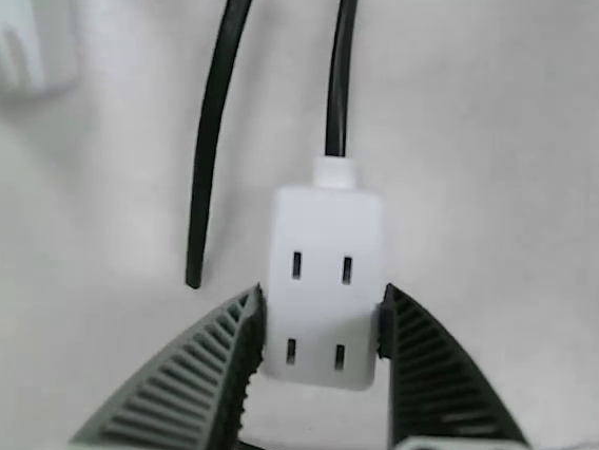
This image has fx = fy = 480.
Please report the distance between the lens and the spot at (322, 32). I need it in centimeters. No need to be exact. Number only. 11
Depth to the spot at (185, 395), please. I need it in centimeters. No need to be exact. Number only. 9
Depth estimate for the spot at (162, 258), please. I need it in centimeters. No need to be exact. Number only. 14
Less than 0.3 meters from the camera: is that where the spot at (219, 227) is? Yes
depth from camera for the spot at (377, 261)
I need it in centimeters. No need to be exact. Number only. 12
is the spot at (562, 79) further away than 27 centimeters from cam No
